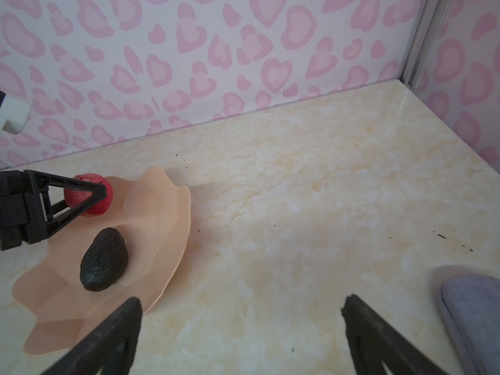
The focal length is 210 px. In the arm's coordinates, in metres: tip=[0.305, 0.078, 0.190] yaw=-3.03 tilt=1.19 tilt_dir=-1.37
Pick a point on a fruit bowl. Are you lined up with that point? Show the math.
Fruit bowl: at (147, 212)
Where the gripper would land if lowered vertically: (278, 351)
Gap right in the image ≈ -0.202 m
Gap up in the image ≈ 0.189 m
Image right, in the arm's axes = (cos(yaw), sin(yaw)) = (cos(-3.03), sin(-3.03)) = (-0.994, -0.111)
Image up, in the arm's axes = (-sin(yaw), cos(yaw)) = (0.111, -0.994)
Move = gap right * image right + gap up * image up = -0.202 * (-0.994, -0.111) + 0.189 * (0.111, -0.994) = (0.222, -0.165) m
New position = tip + move = (0.305, 0.078) + (0.222, -0.165) = (0.527, -0.087) m
Distance to move = sqrt(0.222^2 + (-0.165)^2) = 0.277 m
Lined up (within 0.02 m)? 0.277 >= 0.02, so no
